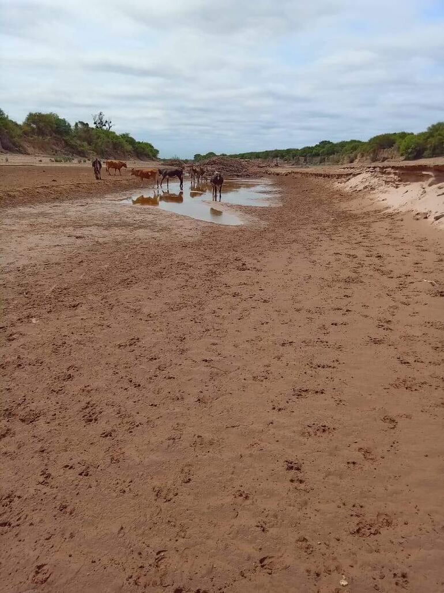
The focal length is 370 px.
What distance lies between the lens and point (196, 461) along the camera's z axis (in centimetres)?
290

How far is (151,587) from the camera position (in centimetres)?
206

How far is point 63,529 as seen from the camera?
7.85ft

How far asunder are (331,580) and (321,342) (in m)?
2.80

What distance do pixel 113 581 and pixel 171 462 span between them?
89 cm

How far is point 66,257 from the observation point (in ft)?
26.7

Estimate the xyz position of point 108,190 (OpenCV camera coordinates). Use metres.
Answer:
(-6.99, -6.54, 22.72)

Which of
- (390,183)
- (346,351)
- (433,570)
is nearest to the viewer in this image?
(433,570)

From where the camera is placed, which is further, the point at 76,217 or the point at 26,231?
the point at 76,217

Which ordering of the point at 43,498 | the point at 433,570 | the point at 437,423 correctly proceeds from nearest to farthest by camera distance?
the point at 433,570 < the point at 43,498 < the point at 437,423

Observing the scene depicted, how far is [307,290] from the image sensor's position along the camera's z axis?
20.6 feet

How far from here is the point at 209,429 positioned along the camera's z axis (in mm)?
3230

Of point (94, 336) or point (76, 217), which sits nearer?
point (94, 336)

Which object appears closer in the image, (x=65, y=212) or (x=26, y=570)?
(x=26, y=570)

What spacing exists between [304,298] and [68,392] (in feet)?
12.3

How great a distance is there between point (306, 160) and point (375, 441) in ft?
247

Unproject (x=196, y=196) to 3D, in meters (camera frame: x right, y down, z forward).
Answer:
(-1.65, -6.44, 23.66)

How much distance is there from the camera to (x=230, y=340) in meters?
4.69

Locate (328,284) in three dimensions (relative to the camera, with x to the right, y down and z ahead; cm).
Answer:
(189, -21, 650)

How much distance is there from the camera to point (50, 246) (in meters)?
8.90

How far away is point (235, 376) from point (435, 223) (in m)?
8.64

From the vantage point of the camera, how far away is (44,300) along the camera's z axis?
19.0 ft

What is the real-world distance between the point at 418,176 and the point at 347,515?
14.8 meters
